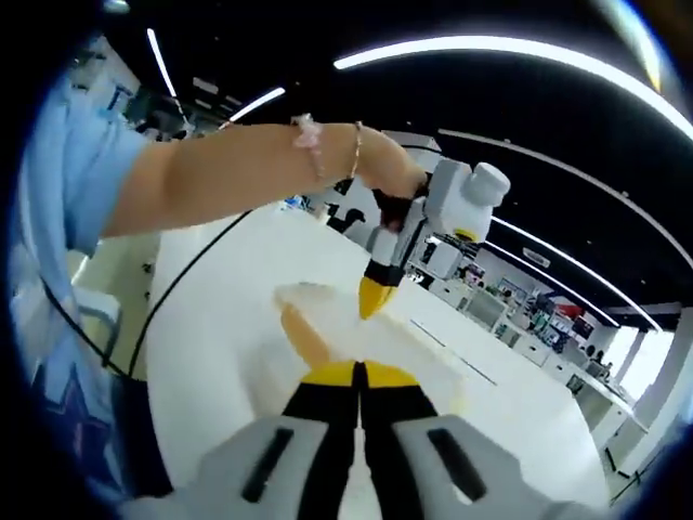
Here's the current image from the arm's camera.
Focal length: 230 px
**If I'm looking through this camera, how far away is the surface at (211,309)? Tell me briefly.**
216 millimetres or so.

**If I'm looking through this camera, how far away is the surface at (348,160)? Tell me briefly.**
185 millimetres or so.

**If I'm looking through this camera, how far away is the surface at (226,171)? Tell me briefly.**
142 millimetres or so.

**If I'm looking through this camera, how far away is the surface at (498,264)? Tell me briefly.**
4337 millimetres or so.

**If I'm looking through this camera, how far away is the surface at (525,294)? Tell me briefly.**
3933 millimetres or so.

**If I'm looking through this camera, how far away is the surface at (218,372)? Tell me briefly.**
153 millimetres or so.

